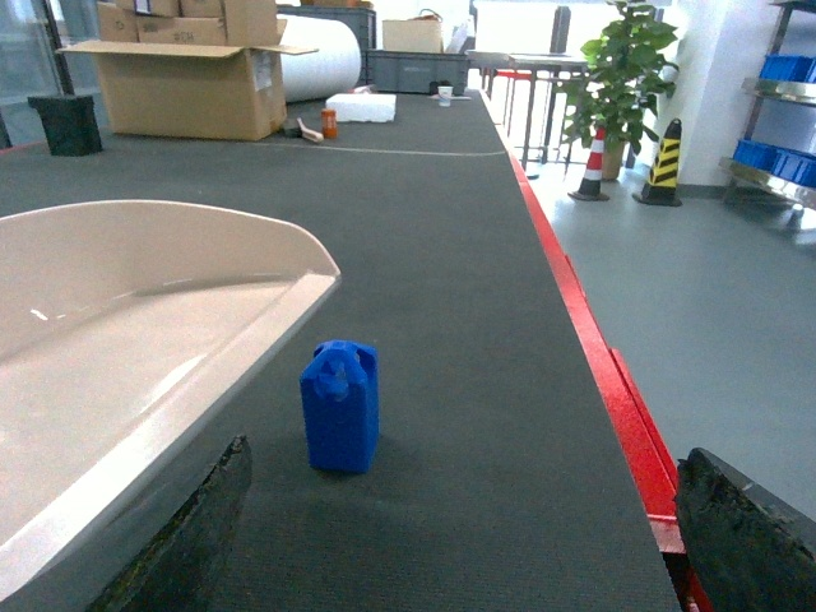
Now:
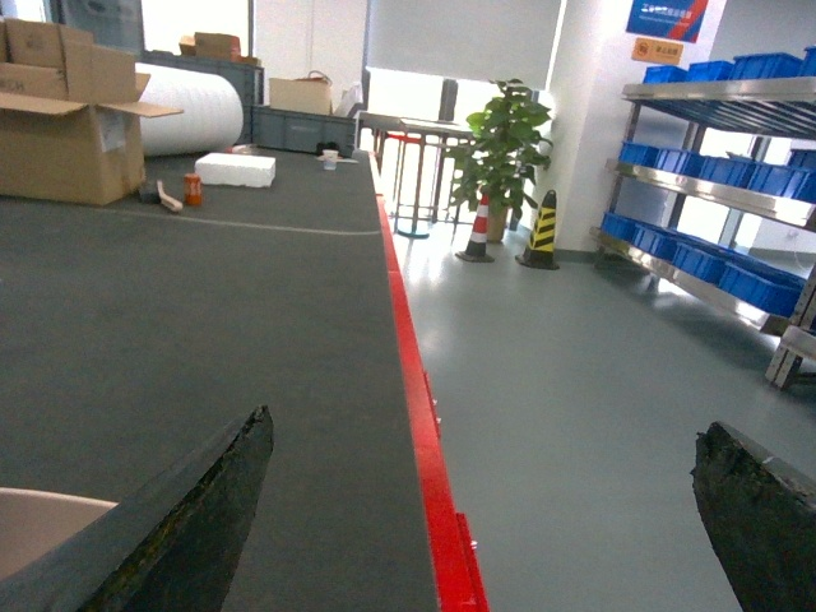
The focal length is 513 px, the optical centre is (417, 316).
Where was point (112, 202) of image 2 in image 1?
[264, 137]
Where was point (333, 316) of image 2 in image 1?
[473, 216]
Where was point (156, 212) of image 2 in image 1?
[300, 143]
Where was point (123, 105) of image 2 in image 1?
[270, 46]
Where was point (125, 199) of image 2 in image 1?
[273, 135]
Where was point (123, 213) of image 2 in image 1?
[274, 145]
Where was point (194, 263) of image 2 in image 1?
[344, 179]
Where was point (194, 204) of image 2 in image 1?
[331, 136]
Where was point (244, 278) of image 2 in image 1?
[388, 189]
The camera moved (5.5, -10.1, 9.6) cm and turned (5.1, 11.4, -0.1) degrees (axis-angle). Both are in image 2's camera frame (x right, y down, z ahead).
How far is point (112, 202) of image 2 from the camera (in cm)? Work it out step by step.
Same point in image 1: (264, 137)
Lens distortion: small
Corrected for the turn = (264, 137) rotated by (-5.1, -11.4, 0.1) degrees = (151, 174)
Disparity in x = 151 − 112 = 39 px
Pixels from centre = 151 − 417 = -266 px
Depth = (focal length × move right − pixels from centre × move ahead) ÷ disparity = (513 × 5.5 − (-266) × 9.6) ÷ 39 = (2821.5 − (-2553.6)) ÷ 39 = 5375.1 ÷ 39 = 137.8 cm
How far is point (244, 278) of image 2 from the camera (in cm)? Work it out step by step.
Same point in image 1: (388, 189)
Lens distortion: small
Corrected for the turn = (388, 189) rotated by (-5.1, -11.4, 0.1) degrees = (285, 233)
Disparity in y = 233 − 278 = -45 px
Pixels from centre = 233 − 316 = -83 px
Depth = (focal length × move down − pixels from centre × move ahead) ÷ disparity = (513 × (-10.1) − (-83) × 9.6) ÷ (-45) = (-5181.3 − (-796.8)) ÷ (-45) = -4384.5 ÷ (-45) = 97.4 cm
